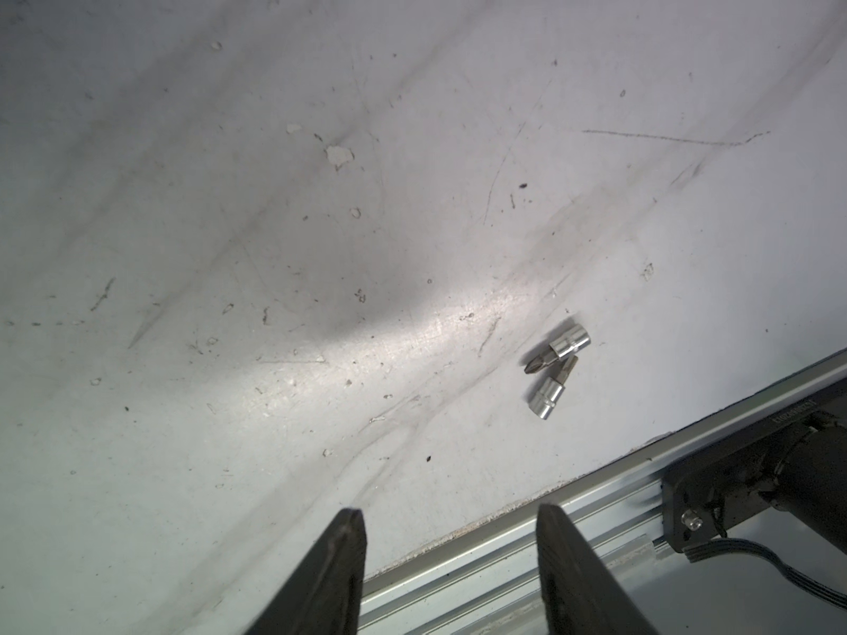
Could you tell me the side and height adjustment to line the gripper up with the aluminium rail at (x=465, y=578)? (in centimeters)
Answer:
right by 1.8 centimeters and down by 13.6 centimeters
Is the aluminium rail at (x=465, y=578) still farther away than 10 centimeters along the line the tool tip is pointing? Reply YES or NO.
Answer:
NO
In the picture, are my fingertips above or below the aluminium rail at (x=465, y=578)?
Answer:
above
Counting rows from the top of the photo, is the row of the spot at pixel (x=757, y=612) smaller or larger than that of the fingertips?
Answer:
larger
